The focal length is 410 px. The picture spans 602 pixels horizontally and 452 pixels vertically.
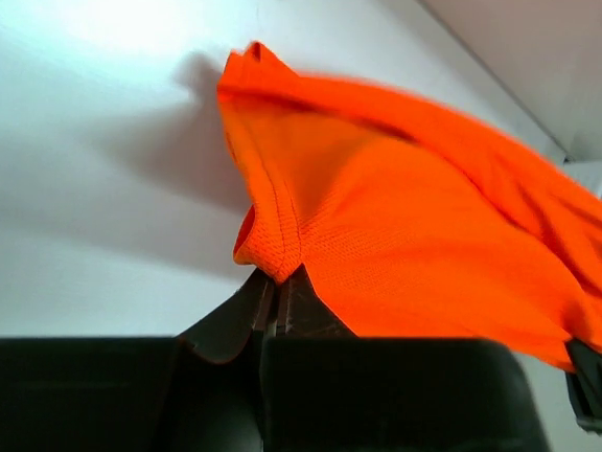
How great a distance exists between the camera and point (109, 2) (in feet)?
0.876

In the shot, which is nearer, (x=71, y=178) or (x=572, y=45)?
(x=71, y=178)

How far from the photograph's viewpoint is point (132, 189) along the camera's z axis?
313mm

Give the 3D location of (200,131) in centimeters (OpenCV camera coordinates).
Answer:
(-8.2, -7.7, 33.1)

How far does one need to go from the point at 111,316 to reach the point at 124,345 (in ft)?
1.106

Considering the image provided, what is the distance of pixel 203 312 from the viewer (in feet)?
1.262

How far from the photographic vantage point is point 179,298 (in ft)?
1.199

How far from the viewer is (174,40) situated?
29.7cm

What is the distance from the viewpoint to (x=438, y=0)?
0.414m

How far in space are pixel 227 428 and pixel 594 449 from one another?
3.269 ft

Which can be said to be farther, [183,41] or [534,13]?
[534,13]

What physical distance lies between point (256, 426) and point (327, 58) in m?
0.365

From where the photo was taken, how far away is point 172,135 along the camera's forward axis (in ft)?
1.046

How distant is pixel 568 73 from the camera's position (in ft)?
1.541

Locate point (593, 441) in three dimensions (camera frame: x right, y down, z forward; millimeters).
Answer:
(556, 409, 780)

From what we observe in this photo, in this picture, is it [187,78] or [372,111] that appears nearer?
[372,111]

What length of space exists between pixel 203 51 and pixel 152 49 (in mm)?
39

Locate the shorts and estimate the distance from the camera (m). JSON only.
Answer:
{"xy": [269, 267], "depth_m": 0.129}
